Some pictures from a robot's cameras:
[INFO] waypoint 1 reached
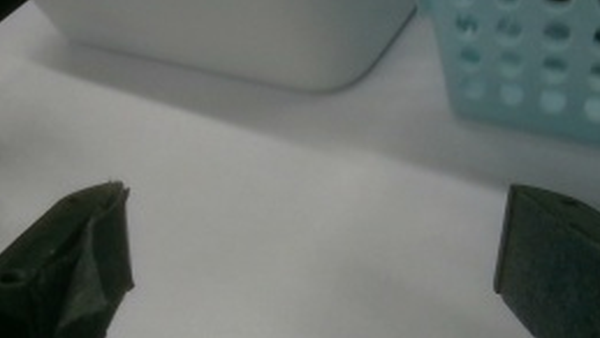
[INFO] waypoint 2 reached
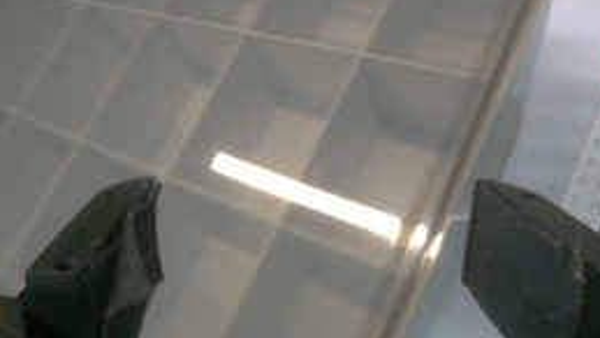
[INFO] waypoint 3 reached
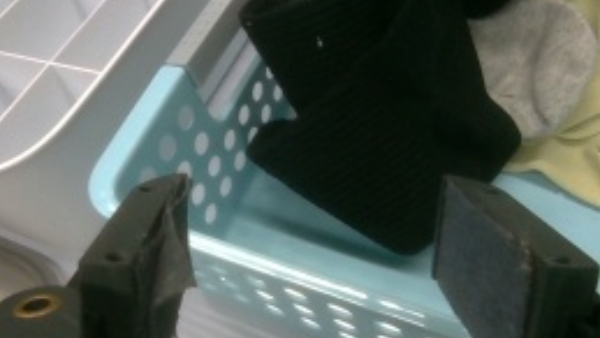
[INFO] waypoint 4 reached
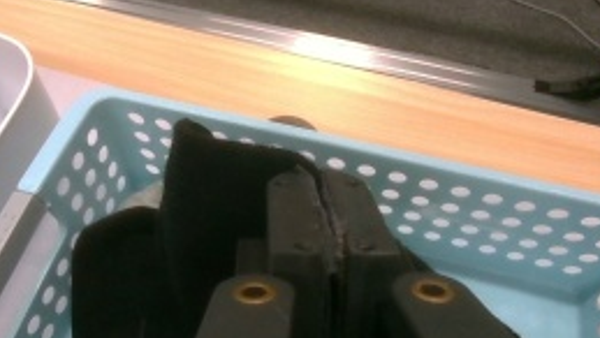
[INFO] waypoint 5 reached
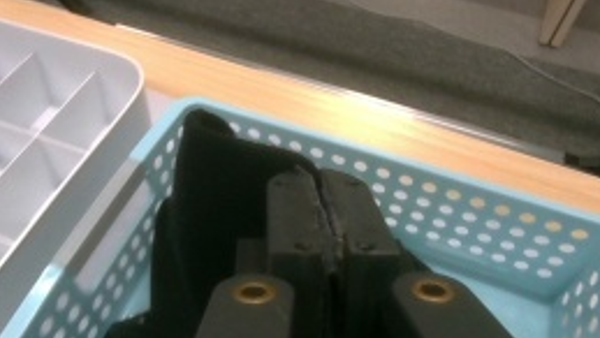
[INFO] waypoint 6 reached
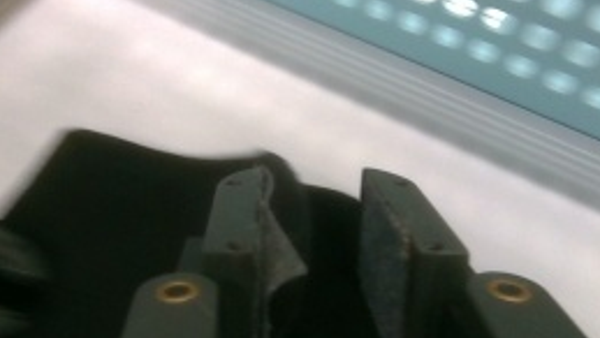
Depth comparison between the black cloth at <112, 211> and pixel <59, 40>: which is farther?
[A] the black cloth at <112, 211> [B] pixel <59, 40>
B
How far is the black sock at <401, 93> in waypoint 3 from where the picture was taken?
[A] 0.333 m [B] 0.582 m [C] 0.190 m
C
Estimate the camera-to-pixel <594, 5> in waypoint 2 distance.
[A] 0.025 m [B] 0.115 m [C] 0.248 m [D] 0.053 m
C
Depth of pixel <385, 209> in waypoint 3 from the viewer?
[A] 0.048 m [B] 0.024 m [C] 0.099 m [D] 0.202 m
D
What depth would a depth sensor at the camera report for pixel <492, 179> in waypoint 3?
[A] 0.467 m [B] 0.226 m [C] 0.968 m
B
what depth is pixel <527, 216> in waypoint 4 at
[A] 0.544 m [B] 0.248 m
B
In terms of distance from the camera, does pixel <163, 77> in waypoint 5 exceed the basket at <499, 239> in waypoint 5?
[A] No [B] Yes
B
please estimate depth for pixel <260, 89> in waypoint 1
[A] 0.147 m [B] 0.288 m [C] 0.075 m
B
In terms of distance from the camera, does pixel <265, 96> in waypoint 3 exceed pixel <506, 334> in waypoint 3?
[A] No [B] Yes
B
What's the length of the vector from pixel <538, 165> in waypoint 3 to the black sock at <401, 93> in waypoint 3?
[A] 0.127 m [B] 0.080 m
B
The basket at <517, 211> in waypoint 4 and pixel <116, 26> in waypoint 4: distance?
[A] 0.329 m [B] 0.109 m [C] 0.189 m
A
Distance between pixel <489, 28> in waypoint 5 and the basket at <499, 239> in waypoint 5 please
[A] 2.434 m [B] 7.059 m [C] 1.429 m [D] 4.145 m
C
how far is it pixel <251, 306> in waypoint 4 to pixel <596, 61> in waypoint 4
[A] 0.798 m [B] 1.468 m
B
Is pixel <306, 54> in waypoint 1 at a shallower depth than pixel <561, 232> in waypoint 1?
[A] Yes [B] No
B
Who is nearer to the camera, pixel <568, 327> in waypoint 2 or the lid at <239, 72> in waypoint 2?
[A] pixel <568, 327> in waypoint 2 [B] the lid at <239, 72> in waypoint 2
A
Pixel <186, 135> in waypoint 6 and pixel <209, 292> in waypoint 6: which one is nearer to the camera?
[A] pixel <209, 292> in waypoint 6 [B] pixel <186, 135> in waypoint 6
A
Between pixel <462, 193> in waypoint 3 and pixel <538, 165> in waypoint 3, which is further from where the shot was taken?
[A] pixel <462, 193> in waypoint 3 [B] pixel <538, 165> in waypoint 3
B
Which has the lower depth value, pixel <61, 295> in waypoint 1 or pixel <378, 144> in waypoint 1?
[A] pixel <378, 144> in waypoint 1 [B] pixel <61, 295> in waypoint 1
B
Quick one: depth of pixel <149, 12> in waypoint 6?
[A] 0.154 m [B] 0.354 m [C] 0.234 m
C
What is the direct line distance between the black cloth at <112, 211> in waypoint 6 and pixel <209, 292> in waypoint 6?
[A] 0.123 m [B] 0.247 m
A
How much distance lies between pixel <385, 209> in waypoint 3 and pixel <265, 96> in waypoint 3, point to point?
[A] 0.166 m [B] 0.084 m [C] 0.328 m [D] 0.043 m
B
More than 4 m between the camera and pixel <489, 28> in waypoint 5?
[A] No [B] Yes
A
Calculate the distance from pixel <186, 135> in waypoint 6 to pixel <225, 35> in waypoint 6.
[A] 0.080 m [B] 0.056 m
B
